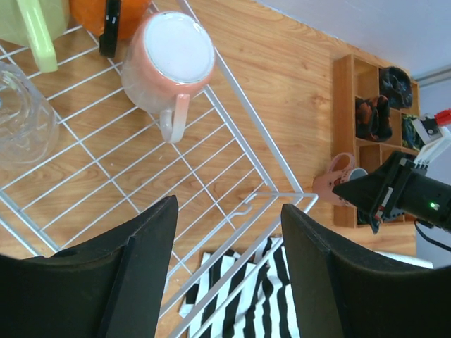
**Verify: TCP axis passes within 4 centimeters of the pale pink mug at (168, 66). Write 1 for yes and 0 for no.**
0

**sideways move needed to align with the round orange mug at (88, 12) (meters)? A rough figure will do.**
left 0.15 meters

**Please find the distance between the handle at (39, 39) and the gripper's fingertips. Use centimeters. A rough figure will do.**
22 centimeters

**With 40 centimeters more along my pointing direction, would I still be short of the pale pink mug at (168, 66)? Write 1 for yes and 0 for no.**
0

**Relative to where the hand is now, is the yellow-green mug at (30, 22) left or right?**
left

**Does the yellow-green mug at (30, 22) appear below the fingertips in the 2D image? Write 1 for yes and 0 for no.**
0

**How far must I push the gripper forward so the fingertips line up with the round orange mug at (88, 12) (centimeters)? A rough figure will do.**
22 centimeters

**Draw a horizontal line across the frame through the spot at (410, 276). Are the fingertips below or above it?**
above

